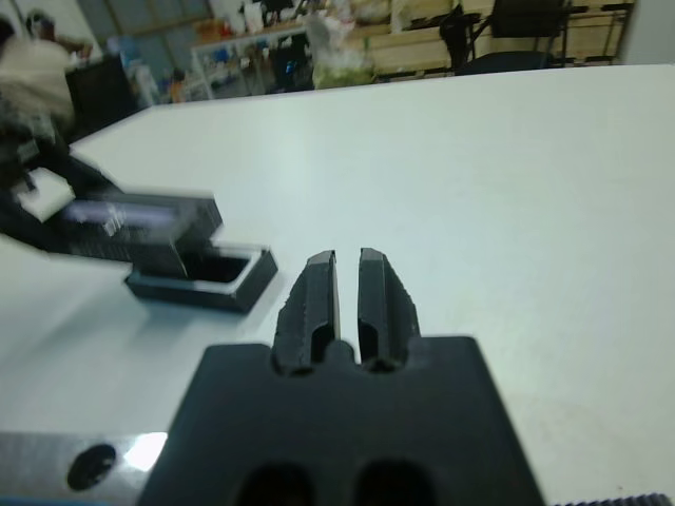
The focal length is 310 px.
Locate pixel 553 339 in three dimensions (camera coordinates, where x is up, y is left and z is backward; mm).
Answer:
(-37, -108, -165)

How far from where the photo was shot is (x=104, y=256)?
217 millimetres

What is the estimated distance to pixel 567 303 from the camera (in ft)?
0.59

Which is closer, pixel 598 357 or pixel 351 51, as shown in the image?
pixel 598 357

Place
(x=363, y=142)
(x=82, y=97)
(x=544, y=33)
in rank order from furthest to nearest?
(x=544, y=33) > (x=82, y=97) > (x=363, y=142)

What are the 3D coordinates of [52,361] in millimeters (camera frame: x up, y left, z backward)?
(-63, 207, -214)

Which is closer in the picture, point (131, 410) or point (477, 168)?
point (131, 410)

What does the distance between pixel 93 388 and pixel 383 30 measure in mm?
2948

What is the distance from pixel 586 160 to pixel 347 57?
258.3 centimetres

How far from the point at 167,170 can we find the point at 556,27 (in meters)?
2.35

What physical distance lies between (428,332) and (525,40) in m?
2.62

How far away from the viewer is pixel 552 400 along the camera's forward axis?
5.62 inches

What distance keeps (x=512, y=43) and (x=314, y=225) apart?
254.3 cm

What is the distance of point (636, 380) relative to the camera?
14.2 centimetres

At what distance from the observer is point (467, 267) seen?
0.21 metres

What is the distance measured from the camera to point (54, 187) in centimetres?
49.5

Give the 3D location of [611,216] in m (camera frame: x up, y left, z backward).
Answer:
(0.040, -0.193, -0.228)

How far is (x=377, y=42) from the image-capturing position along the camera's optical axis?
7.679 feet

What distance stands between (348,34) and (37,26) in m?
2.76

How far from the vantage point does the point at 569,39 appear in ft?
6.69

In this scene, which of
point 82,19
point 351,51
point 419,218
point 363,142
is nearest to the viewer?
point 419,218

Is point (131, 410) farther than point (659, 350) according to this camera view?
Yes

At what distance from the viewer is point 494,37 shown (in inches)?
79.35
